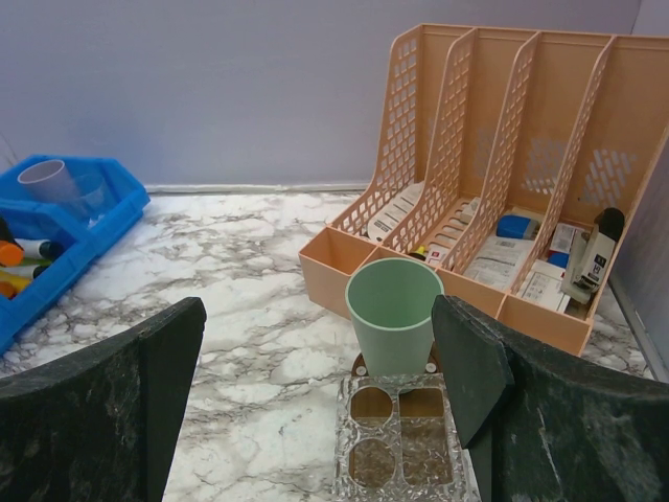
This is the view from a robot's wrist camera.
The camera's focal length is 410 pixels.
Measure the sideways offset of the green cup from the jaws. Give it in millimeters.
65 mm right.

Say the depth of the green cup. Give it in millimeters.
417 mm.

